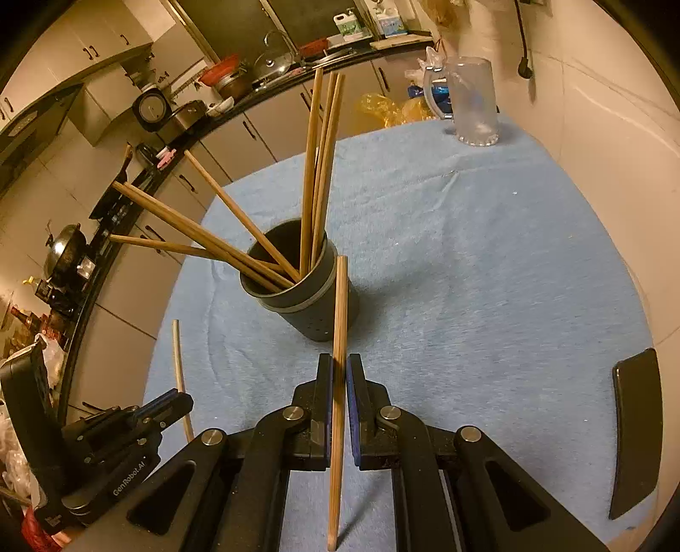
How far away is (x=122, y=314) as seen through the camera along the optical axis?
75.8 centimetres

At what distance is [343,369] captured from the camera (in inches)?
4.81

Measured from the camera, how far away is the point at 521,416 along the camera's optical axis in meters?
0.156

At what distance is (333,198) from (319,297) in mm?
232

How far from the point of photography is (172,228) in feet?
3.472

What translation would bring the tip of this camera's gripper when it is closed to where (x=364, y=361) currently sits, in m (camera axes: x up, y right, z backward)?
(-0.028, 0.027, -0.109)

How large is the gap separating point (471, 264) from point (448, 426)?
0.161m

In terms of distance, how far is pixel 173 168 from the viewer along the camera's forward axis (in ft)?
3.469

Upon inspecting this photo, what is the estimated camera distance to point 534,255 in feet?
0.716

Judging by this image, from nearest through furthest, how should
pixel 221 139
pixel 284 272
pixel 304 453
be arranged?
pixel 304 453, pixel 284 272, pixel 221 139

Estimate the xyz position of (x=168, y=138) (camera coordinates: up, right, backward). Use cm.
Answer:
(96.8, -103.9, -116.4)

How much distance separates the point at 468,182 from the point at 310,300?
0.900 feet

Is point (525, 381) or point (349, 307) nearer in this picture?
point (525, 381)

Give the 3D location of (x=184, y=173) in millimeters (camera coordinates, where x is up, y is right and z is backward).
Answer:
(654, -820, -1136)

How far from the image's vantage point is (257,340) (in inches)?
11.71

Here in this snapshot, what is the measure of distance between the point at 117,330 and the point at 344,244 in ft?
3.110

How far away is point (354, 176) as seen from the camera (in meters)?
0.394

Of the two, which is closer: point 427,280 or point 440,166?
point 427,280

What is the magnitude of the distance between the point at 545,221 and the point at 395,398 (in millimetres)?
268

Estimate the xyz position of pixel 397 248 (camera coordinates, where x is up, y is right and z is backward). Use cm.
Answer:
(5.2, 7.2, -29.1)

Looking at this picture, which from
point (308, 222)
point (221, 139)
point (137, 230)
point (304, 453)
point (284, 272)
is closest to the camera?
point (304, 453)

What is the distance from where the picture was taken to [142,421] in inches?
5.39

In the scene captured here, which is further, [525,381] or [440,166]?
[440,166]

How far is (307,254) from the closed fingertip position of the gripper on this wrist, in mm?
109

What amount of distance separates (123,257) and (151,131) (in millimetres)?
1002

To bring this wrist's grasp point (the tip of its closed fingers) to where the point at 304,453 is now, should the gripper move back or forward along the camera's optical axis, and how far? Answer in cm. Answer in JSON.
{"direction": "back", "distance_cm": 6.3}

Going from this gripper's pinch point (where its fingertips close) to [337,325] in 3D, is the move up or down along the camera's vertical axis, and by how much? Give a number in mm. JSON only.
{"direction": "up", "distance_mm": 20}
